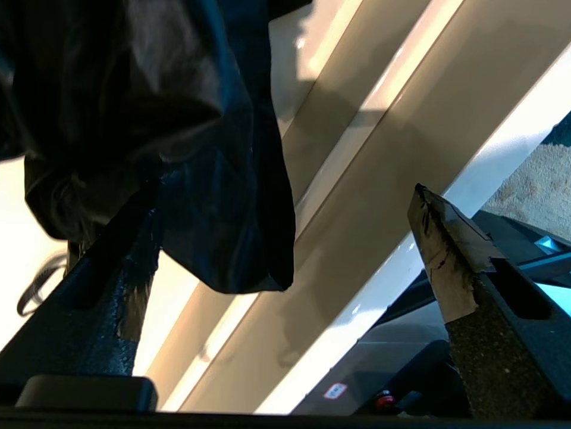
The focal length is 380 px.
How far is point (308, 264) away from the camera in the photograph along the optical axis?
0.20m

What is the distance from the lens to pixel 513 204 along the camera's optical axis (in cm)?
71.8

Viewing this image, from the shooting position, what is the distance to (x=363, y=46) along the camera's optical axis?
0.20 metres

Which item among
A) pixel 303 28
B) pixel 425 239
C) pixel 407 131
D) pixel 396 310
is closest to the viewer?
pixel 425 239

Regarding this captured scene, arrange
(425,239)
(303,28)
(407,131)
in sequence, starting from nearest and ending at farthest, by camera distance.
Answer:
(425,239) → (407,131) → (303,28)

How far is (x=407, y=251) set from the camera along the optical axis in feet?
0.50

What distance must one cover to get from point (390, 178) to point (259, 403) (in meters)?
0.13

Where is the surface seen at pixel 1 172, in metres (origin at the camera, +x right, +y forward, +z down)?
(-0.174, 0.220, -0.026)

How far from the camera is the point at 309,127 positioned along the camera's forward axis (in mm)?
222

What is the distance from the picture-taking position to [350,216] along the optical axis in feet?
0.59

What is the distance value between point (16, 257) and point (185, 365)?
5.66 inches

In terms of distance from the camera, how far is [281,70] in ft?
0.73

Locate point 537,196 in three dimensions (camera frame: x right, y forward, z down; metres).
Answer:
(0.448, 0.716, -0.031)

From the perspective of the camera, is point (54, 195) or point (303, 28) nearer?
point (54, 195)

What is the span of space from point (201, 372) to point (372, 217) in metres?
0.17

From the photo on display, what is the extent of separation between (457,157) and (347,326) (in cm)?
8.2

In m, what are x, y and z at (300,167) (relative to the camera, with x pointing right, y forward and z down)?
(0.008, 0.214, -0.026)

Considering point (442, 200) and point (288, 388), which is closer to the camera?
point (442, 200)

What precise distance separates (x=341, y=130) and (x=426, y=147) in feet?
0.16

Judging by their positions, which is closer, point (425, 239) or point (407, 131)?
point (425, 239)

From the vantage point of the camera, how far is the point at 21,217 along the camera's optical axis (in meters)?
0.24

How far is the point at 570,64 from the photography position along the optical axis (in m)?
0.12

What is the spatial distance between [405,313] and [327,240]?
0.936 ft
